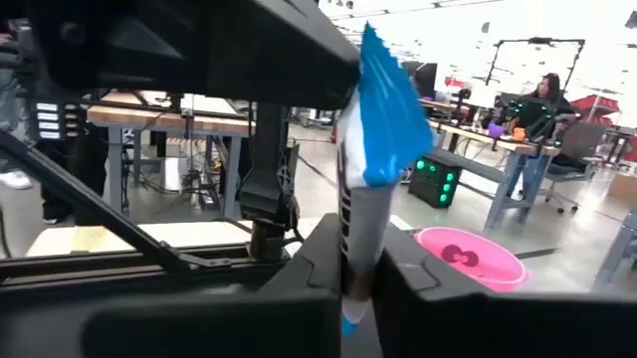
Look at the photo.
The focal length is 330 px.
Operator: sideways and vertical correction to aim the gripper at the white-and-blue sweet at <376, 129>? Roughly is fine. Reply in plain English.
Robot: It needs 1 mm right and 42 mm up.
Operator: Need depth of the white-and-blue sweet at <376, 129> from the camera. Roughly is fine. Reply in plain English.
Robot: It's roughly 64 mm from the lens.
